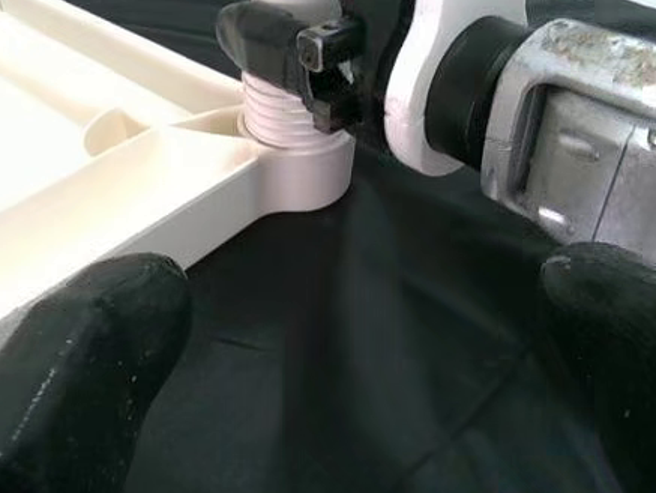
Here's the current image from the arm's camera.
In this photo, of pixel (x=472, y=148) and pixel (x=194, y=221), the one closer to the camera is pixel (x=472, y=148).
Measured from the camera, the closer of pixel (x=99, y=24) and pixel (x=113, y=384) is pixel (x=113, y=384).
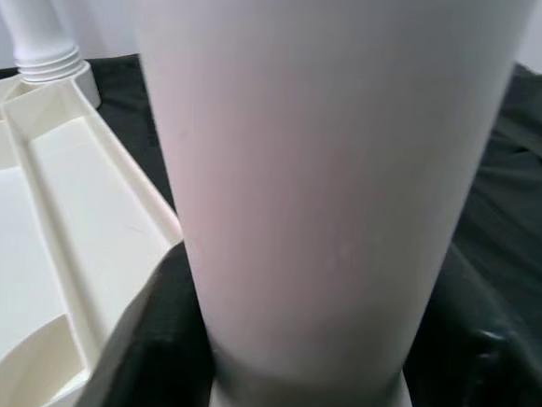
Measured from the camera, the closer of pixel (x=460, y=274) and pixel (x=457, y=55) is pixel (x=457, y=55).
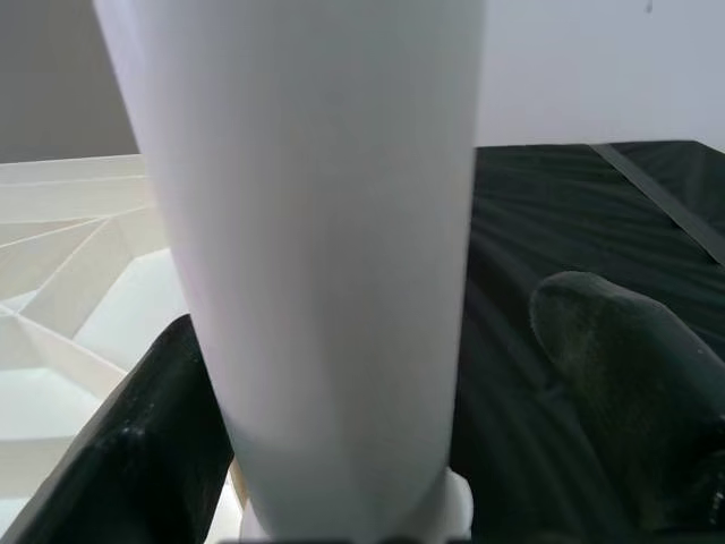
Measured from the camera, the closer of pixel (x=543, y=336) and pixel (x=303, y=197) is pixel (x=303, y=197).
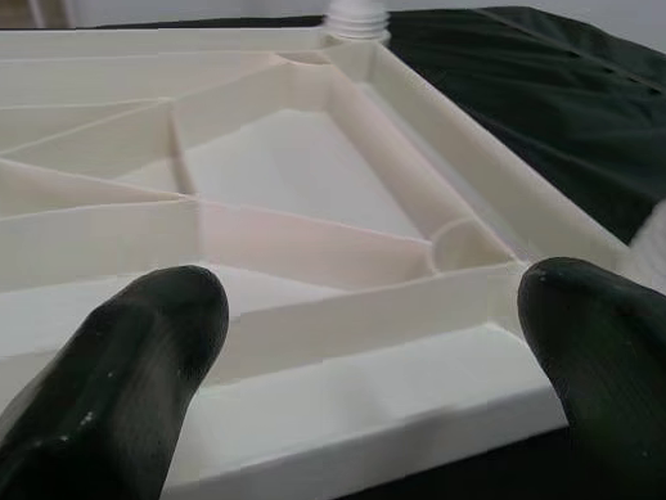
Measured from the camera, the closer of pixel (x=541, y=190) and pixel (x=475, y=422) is pixel (x=475, y=422).
